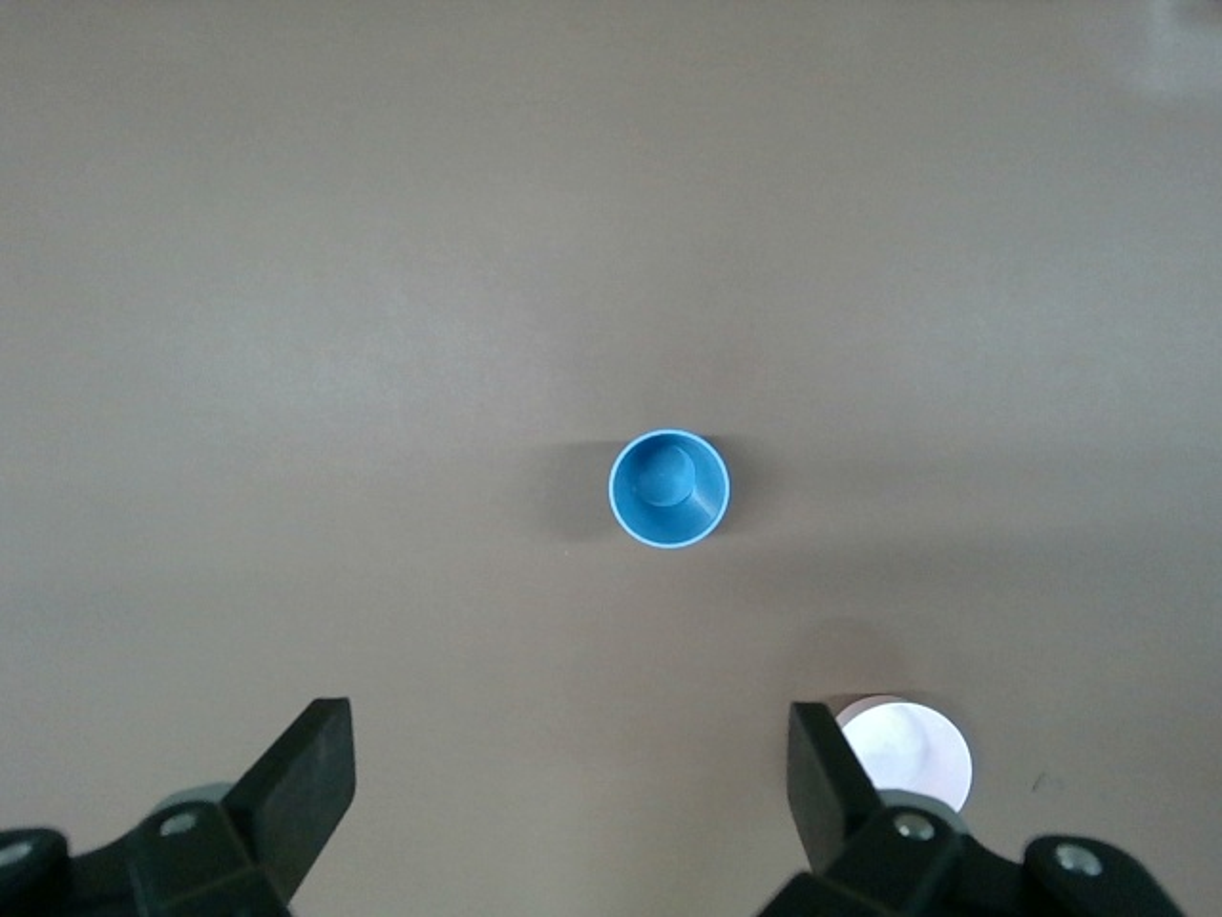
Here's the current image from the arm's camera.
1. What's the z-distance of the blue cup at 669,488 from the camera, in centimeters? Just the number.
61.0
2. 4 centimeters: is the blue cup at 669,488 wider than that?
Yes
